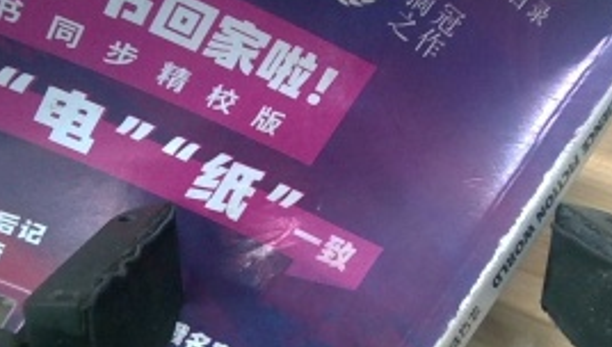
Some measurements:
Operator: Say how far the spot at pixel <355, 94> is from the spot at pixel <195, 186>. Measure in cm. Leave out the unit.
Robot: 3.5
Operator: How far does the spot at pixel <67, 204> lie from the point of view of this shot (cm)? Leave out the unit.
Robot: 8.9
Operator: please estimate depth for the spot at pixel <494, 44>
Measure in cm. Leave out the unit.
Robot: 9.8
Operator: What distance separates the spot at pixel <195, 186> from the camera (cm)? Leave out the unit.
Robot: 9.2
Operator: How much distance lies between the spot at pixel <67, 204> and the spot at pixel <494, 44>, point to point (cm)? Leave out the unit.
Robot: 8.6
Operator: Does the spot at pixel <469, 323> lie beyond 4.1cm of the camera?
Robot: yes
